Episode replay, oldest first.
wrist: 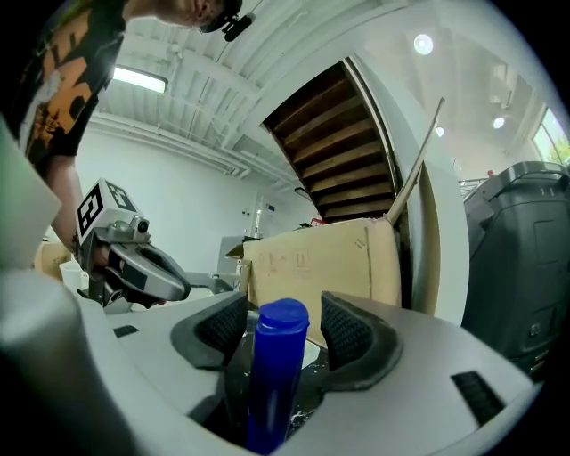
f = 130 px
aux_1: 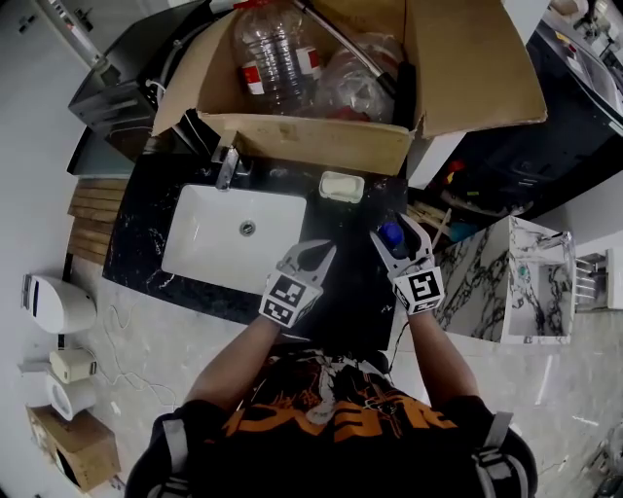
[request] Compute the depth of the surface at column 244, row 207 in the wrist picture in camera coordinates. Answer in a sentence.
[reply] Its depth is about 2.98 m.
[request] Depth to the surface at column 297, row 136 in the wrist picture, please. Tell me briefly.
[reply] Roughly 1.63 m from the viewpoint.
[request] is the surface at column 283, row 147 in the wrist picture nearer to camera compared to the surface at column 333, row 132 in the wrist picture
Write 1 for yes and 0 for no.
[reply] 0
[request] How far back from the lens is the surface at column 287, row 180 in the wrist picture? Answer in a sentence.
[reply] It's 3.13 m away.
